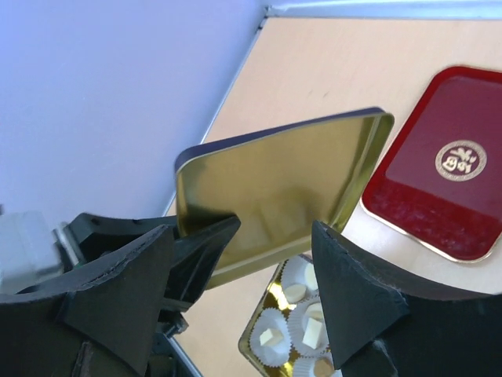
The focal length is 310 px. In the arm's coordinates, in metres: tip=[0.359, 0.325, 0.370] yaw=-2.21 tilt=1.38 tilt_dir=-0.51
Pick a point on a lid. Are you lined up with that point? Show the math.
Lid: at (286, 177)
Going straight down, the gripper lands at: (401, 299)
Gap right in the image: about -0.023 m
Gap up in the image: about 0.078 m
Image right, in the arm's axes = (cos(yaw), sin(yaw)) = (cos(-2.21), sin(-2.21)) = (-0.597, -0.803)
Image up, in the arm's axes = (-sin(yaw), cos(yaw)) = (0.803, -0.597)
Move = gap right * image right + gap up * image up = -0.023 * (-0.597, -0.803) + 0.078 * (0.803, -0.597) = (0.076, -0.028) m
Goal = tip + move = (0.359, 0.325) + (0.076, -0.028) = (0.435, 0.297) m
Distance to move = sqrt(0.076^2 + (-0.028)^2) = 0.081 m
Lined up (within 0.02 m)? 0.081 >= 0.02, so no
